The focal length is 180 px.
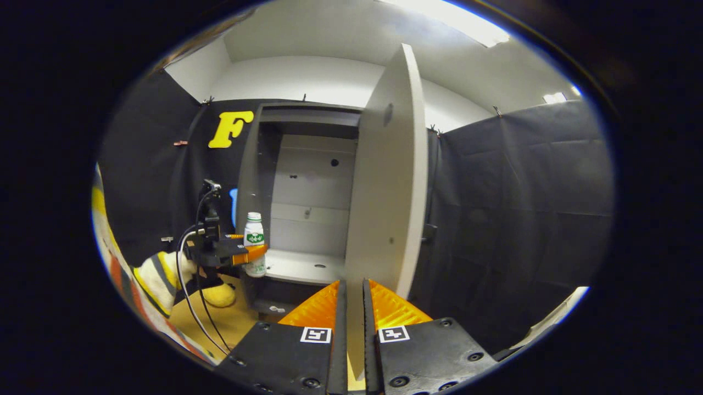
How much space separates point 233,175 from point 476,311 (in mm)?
1766

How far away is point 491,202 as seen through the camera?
779 mm

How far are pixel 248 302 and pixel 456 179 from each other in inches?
54.45

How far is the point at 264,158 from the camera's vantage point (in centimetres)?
60.8

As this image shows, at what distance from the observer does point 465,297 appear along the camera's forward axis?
78.2cm

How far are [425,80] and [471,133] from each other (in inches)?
40.71

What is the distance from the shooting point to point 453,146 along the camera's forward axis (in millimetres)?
1103

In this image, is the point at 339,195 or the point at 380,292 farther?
the point at 339,195

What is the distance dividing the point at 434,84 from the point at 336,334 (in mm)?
2205

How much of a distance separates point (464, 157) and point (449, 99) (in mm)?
1014

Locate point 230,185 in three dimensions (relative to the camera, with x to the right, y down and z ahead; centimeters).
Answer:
(-75.5, -11.4, 90.4)

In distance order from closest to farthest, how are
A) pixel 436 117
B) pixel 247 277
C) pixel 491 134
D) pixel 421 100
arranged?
pixel 421 100, pixel 247 277, pixel 491 134, pixel 436 117

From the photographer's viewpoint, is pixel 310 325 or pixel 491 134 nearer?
pixel 310 325

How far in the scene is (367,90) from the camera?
1167 mm

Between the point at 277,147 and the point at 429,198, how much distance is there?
1.11 meters

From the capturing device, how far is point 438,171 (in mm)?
1243

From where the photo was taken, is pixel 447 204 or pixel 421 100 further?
pixel 447 204

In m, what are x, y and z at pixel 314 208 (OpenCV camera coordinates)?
(-0.165, 0.031, 0.751)

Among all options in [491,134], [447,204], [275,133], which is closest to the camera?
[275,133]

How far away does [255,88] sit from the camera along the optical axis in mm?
943

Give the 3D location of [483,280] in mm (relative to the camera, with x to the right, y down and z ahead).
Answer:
(750, 511, 713)

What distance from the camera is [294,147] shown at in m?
0.75

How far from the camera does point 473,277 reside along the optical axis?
2.566ft
